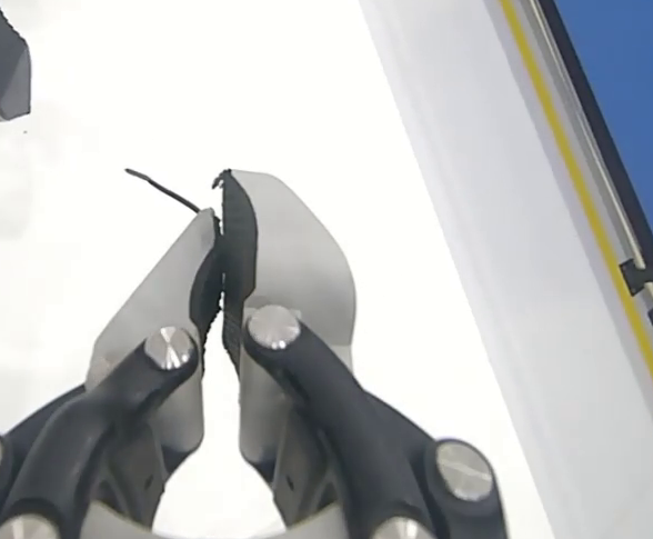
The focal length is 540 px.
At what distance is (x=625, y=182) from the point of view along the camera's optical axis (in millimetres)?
2257

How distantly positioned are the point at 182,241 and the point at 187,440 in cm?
4.2

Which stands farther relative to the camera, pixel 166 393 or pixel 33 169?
pixel 33 169

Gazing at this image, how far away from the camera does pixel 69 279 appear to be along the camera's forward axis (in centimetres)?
29.7

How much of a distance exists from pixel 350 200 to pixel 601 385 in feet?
6.105

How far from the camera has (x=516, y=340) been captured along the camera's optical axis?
5.943 feet

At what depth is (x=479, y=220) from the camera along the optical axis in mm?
1814

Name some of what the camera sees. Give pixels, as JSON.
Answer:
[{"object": "zip tie", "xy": [162, 188]}]

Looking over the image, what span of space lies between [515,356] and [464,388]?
1.353 meters

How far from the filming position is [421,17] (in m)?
1.838

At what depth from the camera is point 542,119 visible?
2.174 meters

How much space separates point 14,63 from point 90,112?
0.167 m

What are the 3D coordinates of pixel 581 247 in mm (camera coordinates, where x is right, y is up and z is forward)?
(956, 111, 2145)

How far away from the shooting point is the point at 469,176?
5.987 ft

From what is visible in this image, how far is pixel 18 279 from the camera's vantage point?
0.276m

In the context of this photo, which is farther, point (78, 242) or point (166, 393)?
point (78, 242)

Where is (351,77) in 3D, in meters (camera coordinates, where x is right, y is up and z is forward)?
(0.026, 0.205, 0.520)

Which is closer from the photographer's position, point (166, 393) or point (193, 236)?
point (166, 393)
